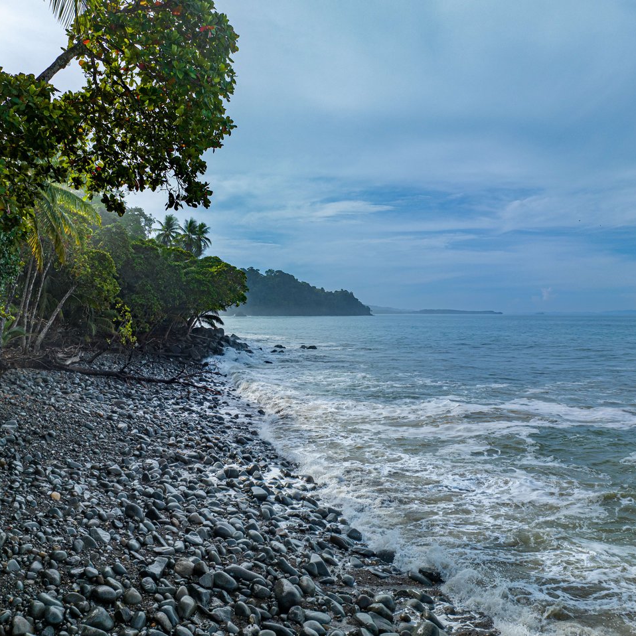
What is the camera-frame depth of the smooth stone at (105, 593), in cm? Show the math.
Edge pixels: (91, 594), (116, 594)
Actual size across the line of sight ≈ 25.9 cm
Apparent size = 116 - 91 = 25 px
Focal length ≈ 450 px
Distance from the camera = focal length * actual size / apparent size = 450 * 25.9 / 25 = 466.2 cm
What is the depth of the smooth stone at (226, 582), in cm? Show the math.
Edge pixels: (213, 584), (238, 584)
Actual size across the line of sight ≈ 28.9 cm
Apparent size = 238 - 213 = 25 px
Distance from the camera = focal length * actual size / apparent size = 450 * 28.9 / 25 = 520.2 cm
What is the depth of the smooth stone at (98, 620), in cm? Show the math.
Edge pixels: (86, 615), (113, 624)
Actual size across the line of sight ≈ 26.4 cm
Apparent size = sqrt((113 - 86)^2 + (624 - 615)^2) = 28 px
Distance from the camera = focal length * actual size / apparent size = 450 * 26.4 / 28 = 424.3 cm
